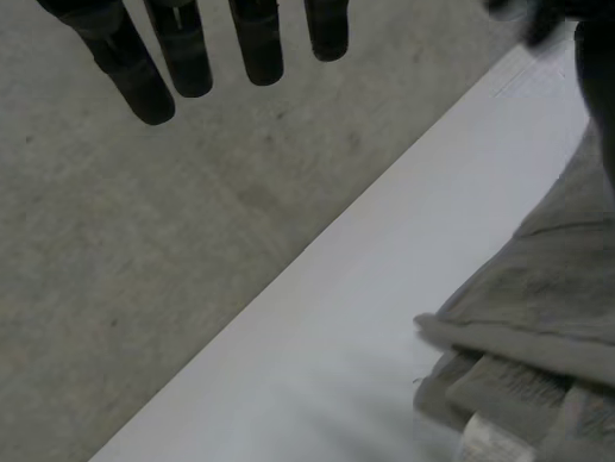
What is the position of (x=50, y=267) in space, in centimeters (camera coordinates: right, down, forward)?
(-28.9, 4.1, 54.4)

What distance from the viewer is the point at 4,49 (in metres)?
0.532

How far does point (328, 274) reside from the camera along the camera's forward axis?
21.14 inches

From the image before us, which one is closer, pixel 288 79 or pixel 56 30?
pixel 56 30

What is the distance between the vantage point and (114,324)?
569mm

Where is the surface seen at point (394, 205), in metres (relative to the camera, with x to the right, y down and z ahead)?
(0.110, -0.032, 0.586)

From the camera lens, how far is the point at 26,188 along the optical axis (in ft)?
1.760

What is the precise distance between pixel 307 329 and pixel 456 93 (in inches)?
22.31

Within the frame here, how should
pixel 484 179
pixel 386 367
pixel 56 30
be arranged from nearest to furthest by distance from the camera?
pixel 386 367, pixel 484 179, pixel 56 30

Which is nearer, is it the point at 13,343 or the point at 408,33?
the point at 13,343

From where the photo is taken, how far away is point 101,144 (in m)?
0.571

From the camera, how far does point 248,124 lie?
651mm

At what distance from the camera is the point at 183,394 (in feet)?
1.732

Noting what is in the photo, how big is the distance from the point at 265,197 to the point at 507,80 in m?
0.428

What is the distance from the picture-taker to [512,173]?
1.464ft

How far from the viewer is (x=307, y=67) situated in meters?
0.693

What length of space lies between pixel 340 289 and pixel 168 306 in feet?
0.790

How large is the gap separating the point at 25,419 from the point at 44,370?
5.4 centimetres

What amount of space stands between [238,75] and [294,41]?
10.6 centimetres

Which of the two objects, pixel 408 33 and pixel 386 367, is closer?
pixel 386 367

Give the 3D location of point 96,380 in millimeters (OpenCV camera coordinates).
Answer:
(-245, 175, 558)

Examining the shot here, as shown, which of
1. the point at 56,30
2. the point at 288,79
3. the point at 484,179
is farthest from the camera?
the point at 288,79

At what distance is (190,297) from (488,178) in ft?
1.275
